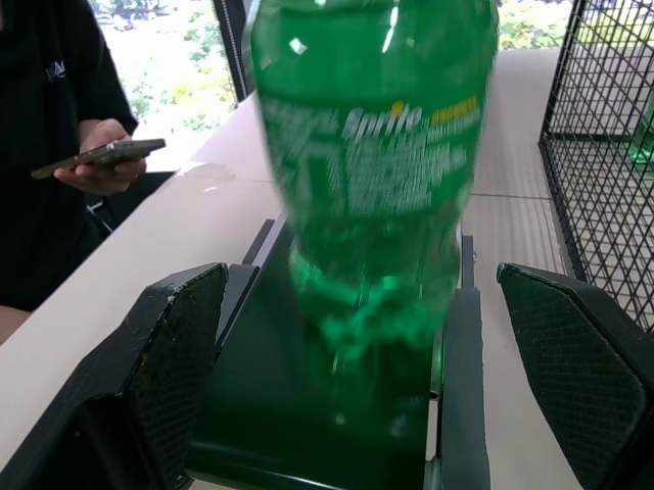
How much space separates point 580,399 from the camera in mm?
69

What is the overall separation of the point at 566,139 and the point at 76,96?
0.687 meters

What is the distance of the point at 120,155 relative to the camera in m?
0.421

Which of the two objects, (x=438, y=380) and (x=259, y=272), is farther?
(x=259, y=272)

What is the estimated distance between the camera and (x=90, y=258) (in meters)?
0.331

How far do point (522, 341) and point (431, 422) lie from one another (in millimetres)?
50

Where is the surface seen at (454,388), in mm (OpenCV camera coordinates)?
(41, 45, 128)

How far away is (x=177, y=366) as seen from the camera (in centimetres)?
6.9

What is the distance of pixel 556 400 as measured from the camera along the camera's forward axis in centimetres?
7.7

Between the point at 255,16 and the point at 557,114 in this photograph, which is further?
the point at 557,114

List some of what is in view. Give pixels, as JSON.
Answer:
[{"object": "bottle", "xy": [372, 194]}, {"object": "phone", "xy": [97, 153]}]

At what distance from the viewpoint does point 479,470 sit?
0.359 ft

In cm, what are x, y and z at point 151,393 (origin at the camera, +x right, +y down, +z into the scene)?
(-2.7, 2.3, 6.1)

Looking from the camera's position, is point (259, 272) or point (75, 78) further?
point (75, 78)

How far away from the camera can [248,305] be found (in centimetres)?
17.0

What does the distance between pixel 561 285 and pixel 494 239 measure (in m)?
0.227

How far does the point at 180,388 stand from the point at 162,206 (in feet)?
1.150

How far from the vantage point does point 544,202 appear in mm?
317
